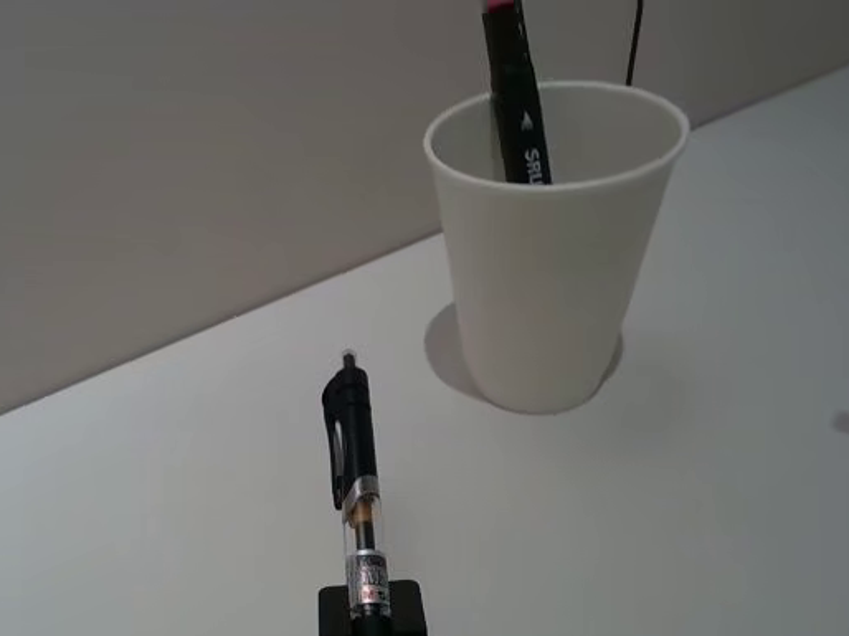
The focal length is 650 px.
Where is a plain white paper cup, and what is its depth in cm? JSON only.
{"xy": [547, 263], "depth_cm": 22.6}
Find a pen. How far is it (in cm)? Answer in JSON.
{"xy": [350, 479], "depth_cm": 18.5}
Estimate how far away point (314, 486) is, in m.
0.272
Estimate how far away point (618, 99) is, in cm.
24.8
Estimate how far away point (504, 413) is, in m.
0.289
